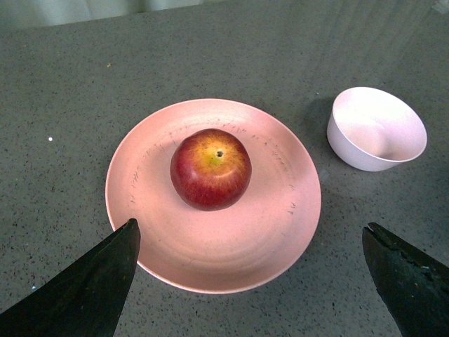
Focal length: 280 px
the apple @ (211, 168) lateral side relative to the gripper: left
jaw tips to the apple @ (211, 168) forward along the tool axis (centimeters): 13.4
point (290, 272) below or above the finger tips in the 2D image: below
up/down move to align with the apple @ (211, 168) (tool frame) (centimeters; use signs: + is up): -4.9
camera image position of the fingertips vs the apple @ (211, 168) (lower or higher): lower
